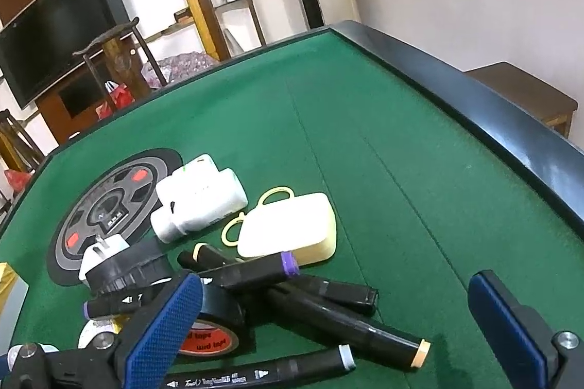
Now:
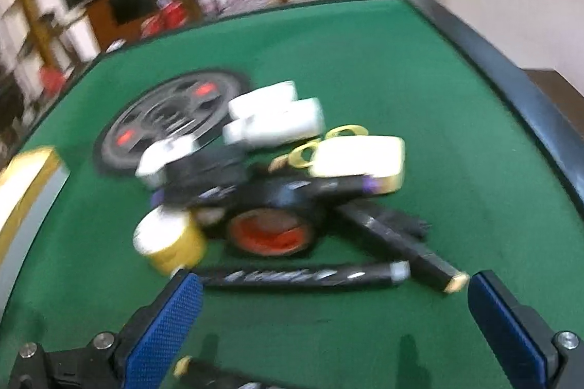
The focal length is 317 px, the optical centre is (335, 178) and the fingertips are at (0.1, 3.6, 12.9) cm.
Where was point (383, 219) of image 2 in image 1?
[322, 295]
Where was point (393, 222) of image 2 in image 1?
[333, 296]
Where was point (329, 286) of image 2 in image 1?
[270, 386]
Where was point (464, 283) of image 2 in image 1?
[430, 351]
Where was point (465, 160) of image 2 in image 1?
[414, 195]
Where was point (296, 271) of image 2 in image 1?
[230, 375]
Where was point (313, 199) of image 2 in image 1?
[229, 292]
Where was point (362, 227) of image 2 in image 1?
[297, 310]
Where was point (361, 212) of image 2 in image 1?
[294, 293]
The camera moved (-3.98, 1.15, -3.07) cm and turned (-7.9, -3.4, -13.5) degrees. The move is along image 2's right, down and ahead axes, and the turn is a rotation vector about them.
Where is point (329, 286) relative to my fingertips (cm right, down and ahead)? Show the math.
In image 1: (270, 386)
Lens distortion: too large to triangulate
Estimated depth: about 17.1 cm
Right of the camera: about -0.3 cm
Down from the camera: about 6.1 cm
From the fingertips = (right, down, depth) - fingertips = (-0.3, 6.1, 17.1) - (0.1, 3.6, 12.9) = (-0.4, 2.5, 4.2) cm
Between the fingers? no
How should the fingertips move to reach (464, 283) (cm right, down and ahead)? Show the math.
In image 1: (430, 351)
Lens distortion: too large to triangulate
Estimated depth: about 17.2 cm
Right of the camera: about 7.8 cm
Down from the camera: about 6.3 cm
From the fingertips = (right, down, depth) - fingertips = (7.8, 6.3, 17.2) - (0.1, 3.6, 12.9) = (7.7, 2.7, 4.3) cm
Between the fingers? no
